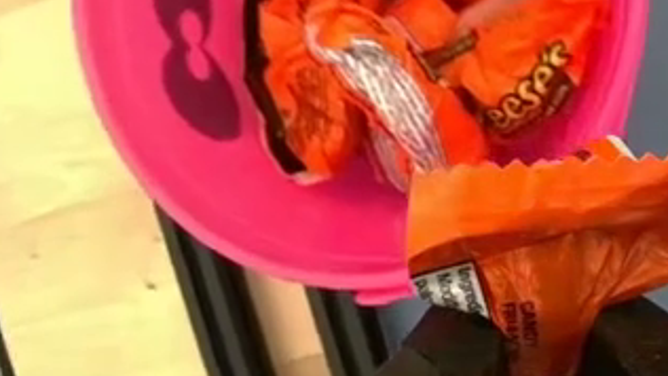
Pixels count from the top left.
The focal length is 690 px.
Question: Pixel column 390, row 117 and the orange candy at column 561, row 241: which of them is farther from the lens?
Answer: pixel column 390, row 117

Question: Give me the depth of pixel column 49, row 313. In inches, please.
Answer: 13 inches

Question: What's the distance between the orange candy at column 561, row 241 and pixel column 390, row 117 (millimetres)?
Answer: 113 millimetres

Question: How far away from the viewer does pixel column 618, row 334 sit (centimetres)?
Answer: 7 centimetres

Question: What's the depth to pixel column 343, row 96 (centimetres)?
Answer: 21 centimetres

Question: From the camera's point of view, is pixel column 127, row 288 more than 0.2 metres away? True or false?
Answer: true

